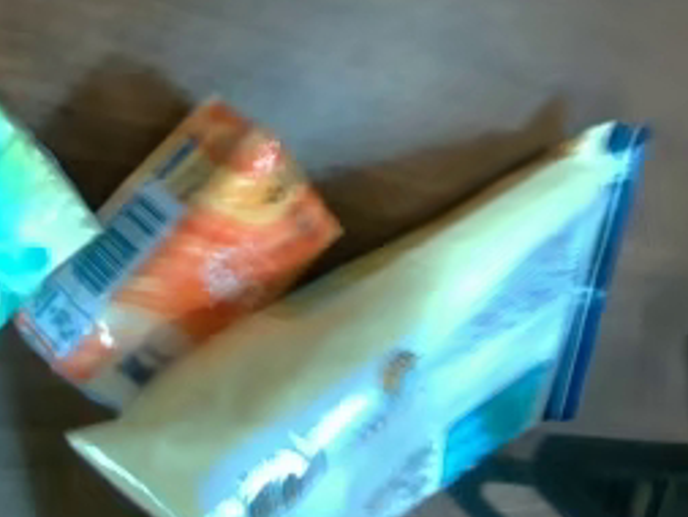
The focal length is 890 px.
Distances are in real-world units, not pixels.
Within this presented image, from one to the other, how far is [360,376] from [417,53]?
10.0 cm

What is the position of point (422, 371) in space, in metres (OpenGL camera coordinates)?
(0.022, -0.033, -0.265)

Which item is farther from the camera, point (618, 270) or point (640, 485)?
point (618, 270)

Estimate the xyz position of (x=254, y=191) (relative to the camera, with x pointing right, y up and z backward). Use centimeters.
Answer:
(-2.2, 1.6, -21.3)

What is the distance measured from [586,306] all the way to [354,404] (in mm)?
150

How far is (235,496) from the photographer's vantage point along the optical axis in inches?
8.08

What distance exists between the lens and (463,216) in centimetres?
28.1

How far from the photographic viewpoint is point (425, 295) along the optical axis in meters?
0.255

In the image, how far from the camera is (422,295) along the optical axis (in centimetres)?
25.4

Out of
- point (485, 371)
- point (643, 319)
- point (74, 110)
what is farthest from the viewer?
point (643, 319)

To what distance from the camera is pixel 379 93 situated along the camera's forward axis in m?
0.266

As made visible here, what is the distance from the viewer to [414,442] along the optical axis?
0.935 feet

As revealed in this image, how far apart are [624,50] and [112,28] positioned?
198 mm

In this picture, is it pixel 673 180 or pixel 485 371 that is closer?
pixel 485 371

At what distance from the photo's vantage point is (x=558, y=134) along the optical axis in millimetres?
325

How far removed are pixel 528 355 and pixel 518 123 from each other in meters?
0.083

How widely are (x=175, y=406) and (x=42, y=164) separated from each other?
6.6 cm

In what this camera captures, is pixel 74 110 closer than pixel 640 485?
Yes

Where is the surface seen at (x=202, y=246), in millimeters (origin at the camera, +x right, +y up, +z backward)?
(-34, 3, -210)

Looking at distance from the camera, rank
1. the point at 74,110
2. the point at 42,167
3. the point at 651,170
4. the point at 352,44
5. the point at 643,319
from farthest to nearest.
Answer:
the point at 643,319 → the point at 651,170 → the point at 352,44 → the point at 74,110 → the point at 42,167

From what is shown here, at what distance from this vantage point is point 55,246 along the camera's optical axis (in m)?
0.189

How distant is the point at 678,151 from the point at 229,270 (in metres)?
0.230

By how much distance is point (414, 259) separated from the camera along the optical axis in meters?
0.259
